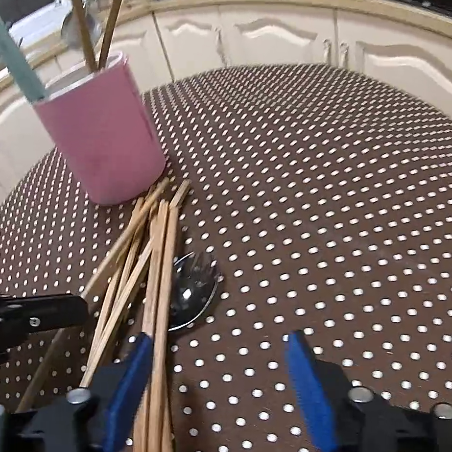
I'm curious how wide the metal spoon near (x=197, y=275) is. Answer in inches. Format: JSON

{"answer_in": 1.0}

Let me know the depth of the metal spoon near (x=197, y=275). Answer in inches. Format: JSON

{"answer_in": 6.9}

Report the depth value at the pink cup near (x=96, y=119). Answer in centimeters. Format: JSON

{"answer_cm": 17.9}

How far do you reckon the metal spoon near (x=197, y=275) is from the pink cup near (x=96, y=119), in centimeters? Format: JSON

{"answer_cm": 12.7}

